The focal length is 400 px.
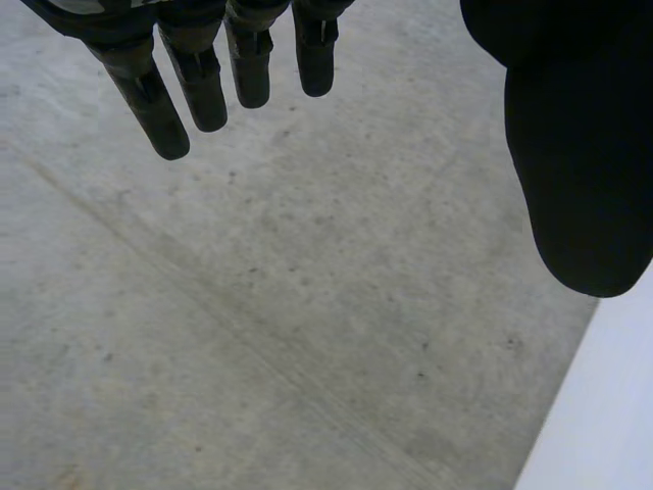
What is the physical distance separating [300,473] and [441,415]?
0.604 ft

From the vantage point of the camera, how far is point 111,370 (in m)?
0.514

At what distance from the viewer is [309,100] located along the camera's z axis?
75.9 cm

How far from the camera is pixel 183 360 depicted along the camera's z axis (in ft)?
1.712

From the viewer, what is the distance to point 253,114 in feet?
2.425

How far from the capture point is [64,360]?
1.698 ft

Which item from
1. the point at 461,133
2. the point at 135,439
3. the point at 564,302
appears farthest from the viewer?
the point at 461,133

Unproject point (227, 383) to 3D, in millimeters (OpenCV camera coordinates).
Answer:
(-128, 172, 510)

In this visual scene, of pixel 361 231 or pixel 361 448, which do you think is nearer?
pixel 361 448

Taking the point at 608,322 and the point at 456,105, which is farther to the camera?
the point at 456,105

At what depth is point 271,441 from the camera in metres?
0.479

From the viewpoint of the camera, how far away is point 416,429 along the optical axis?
489 millimetres

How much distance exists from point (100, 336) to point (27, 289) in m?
0.139

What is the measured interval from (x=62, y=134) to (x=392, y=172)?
1.923ft

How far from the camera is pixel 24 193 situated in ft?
2.112

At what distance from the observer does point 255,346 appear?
0.533 meters

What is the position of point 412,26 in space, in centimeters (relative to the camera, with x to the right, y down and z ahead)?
(19.0, -49.5, 88.5)

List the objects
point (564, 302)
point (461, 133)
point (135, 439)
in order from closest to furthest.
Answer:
point (135, 439) < point (564, 302) < point (461, 133)

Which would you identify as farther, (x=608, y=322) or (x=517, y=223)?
(x=517, y=223)

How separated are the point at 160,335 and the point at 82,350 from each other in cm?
10.2

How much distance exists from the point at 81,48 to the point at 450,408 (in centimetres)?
96.4

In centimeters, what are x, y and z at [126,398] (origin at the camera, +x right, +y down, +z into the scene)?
(-25.2, 18.8, 49.8)

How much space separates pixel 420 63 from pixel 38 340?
821mm
